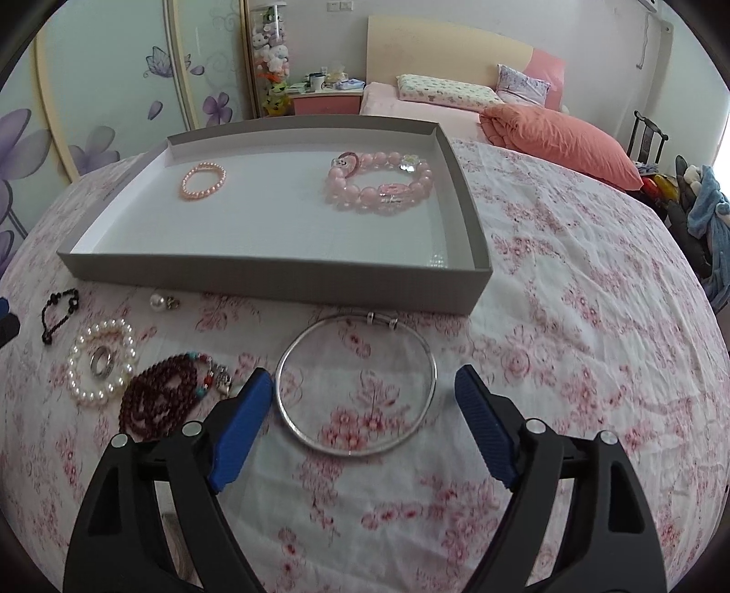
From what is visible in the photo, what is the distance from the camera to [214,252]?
0.166 metres

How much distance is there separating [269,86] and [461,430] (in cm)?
217.0

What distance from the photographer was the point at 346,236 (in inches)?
6.85

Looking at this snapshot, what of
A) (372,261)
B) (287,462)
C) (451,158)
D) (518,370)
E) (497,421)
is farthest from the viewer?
(451,158)

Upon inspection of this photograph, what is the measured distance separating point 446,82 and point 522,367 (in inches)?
75.29

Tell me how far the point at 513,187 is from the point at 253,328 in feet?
0.823

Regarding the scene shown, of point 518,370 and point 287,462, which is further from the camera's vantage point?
point 518,370

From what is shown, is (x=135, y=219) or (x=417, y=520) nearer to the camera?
(x=417, y=520)

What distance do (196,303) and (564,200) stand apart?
0.335 meters

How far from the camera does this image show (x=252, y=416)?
0.294 feet

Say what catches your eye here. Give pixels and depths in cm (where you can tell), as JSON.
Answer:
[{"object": "small pink bead bracelet", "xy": [204, 181]}, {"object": "white pearl bracelet", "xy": [102, 362]}, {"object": "grey tray", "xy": [283, 285], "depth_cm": 12.9}, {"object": "silver hoop", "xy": [356, 383]}, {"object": "dark bead bracelet", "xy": [59, 314]}, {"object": "chunky pink bracelet", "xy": [378, 182]}]

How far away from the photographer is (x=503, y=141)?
0.924 meters

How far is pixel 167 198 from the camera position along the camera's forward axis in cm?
21.0

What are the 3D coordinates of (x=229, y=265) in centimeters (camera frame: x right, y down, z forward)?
(-6.2, -1.4, 11.9)

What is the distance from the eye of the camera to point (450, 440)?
0.340 feet

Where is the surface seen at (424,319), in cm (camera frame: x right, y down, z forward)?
(3.0, 1.1, 13.9)

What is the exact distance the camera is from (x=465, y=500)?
0.087 metres

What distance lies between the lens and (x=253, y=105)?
169.1 cm
